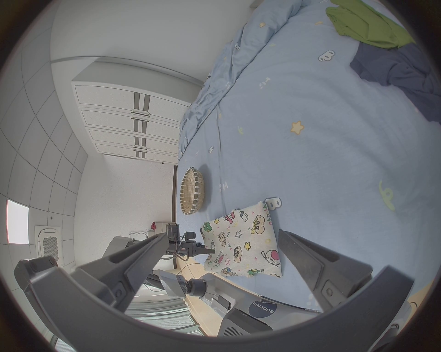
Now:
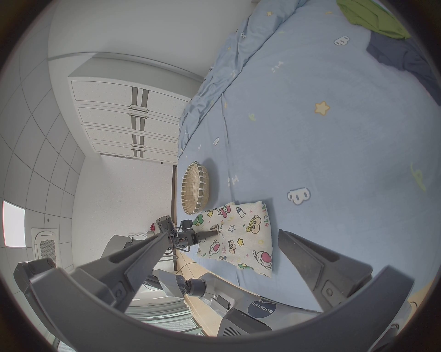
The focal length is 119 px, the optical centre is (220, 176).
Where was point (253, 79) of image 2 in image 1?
[244, 93]
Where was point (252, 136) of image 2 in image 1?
[239, 148]
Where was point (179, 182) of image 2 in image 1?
[178, 183]
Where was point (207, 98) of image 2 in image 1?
[205, 107]
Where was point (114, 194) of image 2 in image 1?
[116, 193]
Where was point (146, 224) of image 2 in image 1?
[147, 222]
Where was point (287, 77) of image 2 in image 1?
[271, 94]
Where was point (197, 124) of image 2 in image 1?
[195, 130]
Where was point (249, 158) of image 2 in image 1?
[236, 167]
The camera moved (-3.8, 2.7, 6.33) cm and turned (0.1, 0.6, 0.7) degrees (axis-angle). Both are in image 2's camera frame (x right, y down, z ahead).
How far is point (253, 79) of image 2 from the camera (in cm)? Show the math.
Match in image 1: (244, 93)
Lens distortion: too large to triangulate
Depth by eye ≈ 38.0 cm
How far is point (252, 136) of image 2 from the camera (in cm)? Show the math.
Match in image 1: (239, 148)
Lens distortion: small
Without the rotation = (239, 148) rotated by (-0.1, -0.6, -0.7) degrees = (237, 148)
Parallax in x = 237 - 252 = -15 px
Pixels from centre = 237 - 220 = 17 px
Depth = (focal length * move right - pixels from centre * move ahead) / parallax = (119 * (-3.8) - 17 * 6.33) / (-15) = (-452.2 - 107.61) / (-15) = -559.81 / (-15) = 37.3 cm
